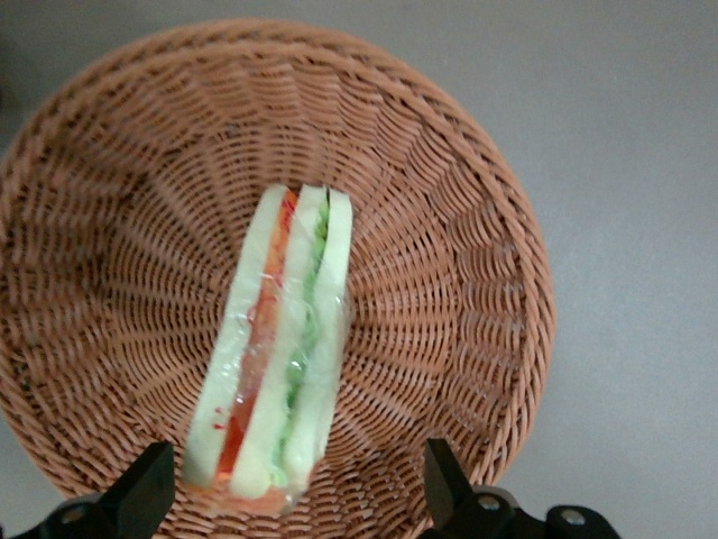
Do you have the basket in sight? (Y/N)
Y

So how far away from us is the surface at (340, 362) in this picture?
around 197 mm

What's the z-distance of the sandwich from the camera?
around 175 mm

Tell me how far it is between the surface at (585, 464) and the surface at (215, 312).
around 257 mm

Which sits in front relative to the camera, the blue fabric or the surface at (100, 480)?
no blue fabric in this image

